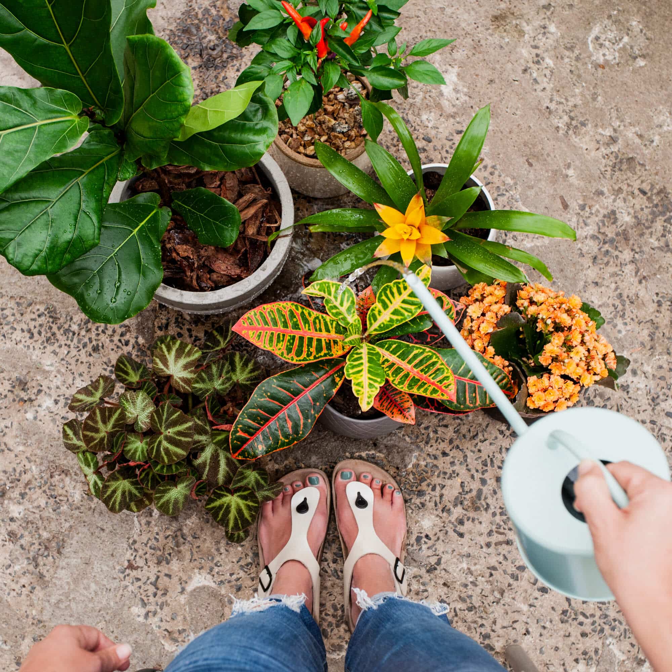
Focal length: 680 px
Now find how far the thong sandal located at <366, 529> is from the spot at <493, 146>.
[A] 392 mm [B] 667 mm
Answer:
[B]
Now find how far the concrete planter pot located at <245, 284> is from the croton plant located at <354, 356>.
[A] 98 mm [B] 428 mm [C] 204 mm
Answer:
[C]
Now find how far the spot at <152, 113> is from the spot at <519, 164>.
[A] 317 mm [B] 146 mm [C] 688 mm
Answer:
[C]
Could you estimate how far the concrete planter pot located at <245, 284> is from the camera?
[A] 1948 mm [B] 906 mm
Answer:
[B]
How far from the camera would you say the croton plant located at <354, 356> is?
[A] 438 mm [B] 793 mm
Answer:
[B]
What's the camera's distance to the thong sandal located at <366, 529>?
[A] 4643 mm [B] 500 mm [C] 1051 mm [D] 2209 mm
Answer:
[C]
